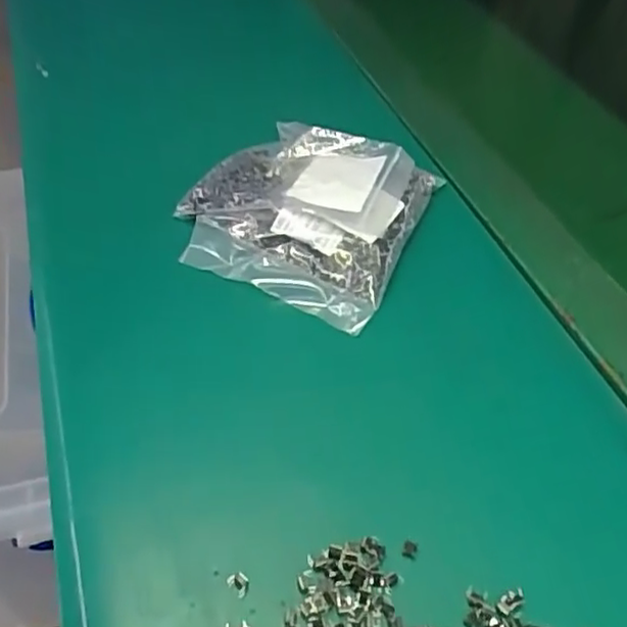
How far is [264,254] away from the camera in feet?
1.400

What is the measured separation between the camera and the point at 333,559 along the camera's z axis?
29.8 cm

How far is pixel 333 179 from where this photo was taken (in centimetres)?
43.7

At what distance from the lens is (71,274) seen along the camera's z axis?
104.5 cm

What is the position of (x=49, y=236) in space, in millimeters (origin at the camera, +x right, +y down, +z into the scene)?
(-413, -121, 1046)

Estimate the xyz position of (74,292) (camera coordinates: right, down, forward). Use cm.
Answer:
(-36.7, -3.2, 102.6)

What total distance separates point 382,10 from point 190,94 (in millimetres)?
206

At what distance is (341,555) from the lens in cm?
29.9

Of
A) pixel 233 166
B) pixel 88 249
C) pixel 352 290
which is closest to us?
pixel 352 290

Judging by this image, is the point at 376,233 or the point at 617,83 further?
the point at 617,83

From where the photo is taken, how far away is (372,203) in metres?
0.428

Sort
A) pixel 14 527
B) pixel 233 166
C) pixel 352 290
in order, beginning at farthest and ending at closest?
1. pixel 14 527
2. pixel 233 166
3. pixel 352 290

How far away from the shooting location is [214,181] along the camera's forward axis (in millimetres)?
461

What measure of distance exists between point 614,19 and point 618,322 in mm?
798

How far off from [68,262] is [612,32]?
90.9cm

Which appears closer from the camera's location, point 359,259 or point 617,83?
point 359,259

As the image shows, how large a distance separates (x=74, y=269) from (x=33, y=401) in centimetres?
33.7

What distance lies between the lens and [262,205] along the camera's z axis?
0.429 metres

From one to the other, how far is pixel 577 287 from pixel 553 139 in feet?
2.306

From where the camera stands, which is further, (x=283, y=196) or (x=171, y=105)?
(x=171, y=105)

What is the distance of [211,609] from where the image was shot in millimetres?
285

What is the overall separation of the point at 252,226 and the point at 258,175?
0.148ft

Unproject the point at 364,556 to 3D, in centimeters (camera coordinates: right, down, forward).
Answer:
(2.3, 11.0, 30.3)
